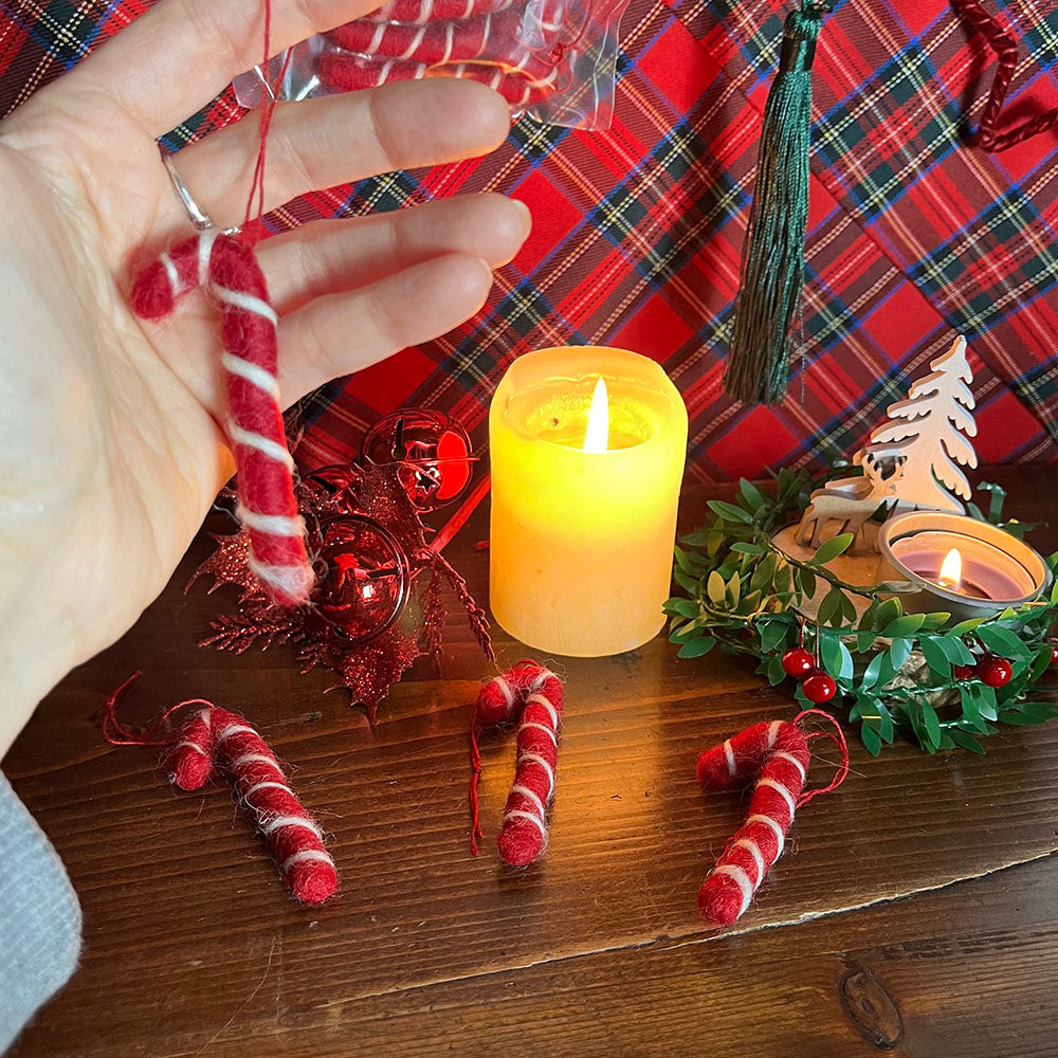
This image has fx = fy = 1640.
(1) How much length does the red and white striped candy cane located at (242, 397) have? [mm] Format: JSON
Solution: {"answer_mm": 76}
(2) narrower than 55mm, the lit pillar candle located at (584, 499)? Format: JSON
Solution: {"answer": true}
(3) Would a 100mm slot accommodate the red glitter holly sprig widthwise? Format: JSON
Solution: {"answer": true}
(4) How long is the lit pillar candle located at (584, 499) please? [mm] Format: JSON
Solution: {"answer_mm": 73}
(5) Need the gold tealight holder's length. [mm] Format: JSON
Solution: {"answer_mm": 40}
